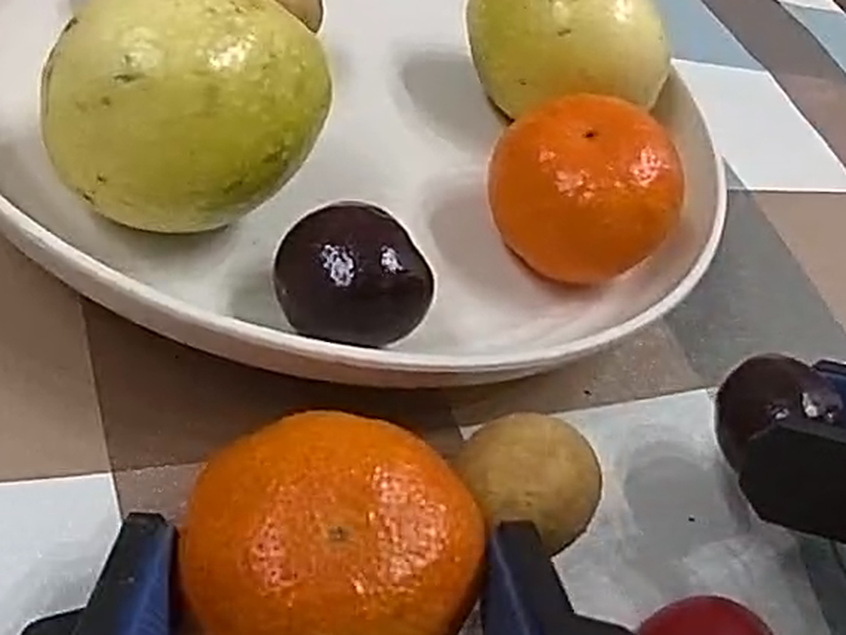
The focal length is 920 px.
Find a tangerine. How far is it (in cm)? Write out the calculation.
Position in the image: (333, 543)
Endpoints: (183, 513), (467, 608)
Size in pixels = √((467 - 183)² + (608 - 513)²) = 299 px
True size ≈ 3.9 cm
Distance = focal length · true size / size in pixels = 920 · 3.9 / 299 = 12.0 cm
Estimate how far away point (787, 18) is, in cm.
37.3
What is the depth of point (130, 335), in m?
0.162
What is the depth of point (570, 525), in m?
0.139
